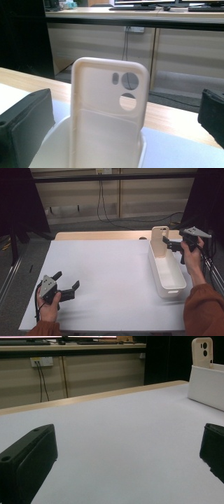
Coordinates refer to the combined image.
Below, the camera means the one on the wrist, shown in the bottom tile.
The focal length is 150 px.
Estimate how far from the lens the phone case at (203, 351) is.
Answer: ~0.439m.
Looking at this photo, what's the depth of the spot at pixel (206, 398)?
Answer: ~0.405m.
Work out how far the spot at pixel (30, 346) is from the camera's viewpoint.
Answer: ~1.134m.
